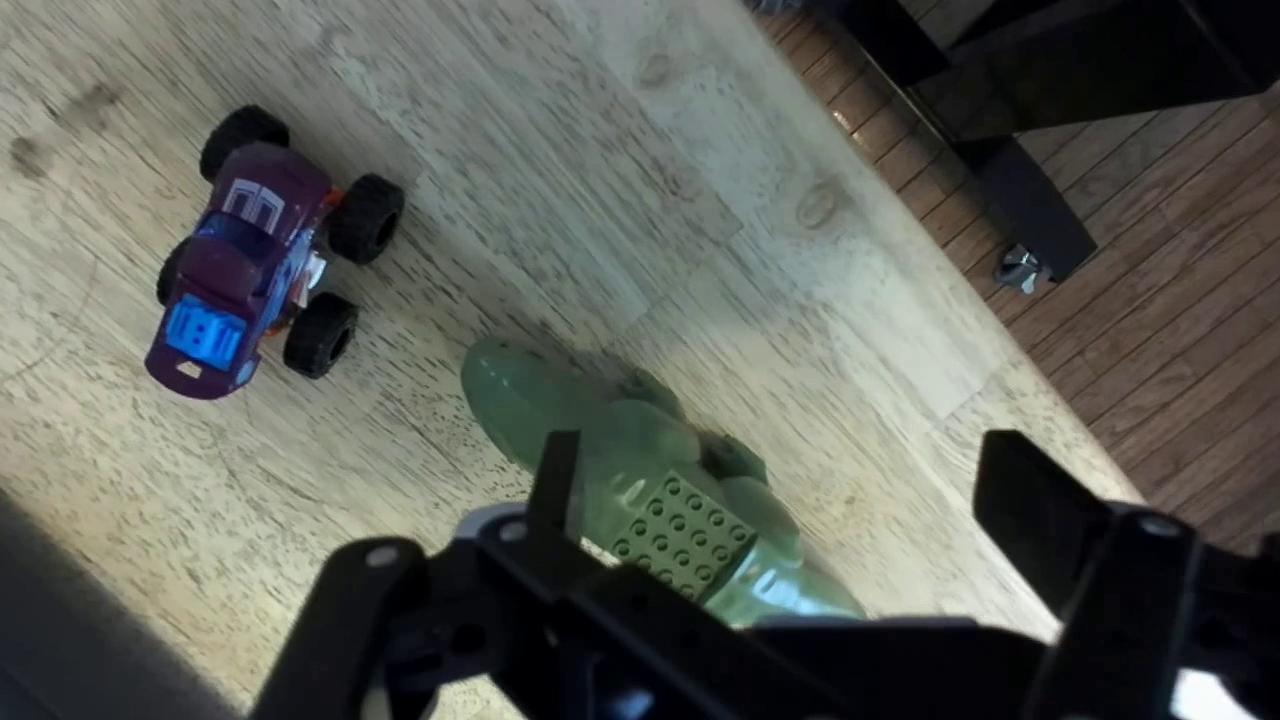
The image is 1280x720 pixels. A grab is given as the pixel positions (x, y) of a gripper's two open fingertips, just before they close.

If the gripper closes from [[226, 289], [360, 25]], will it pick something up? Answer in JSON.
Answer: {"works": false, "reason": "finger_hits_object"}

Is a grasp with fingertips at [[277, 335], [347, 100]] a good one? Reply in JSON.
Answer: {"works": false, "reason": "finger_hits_object"}

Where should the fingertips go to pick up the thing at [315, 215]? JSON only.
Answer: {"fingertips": [[234, 399], [351, 144]]}

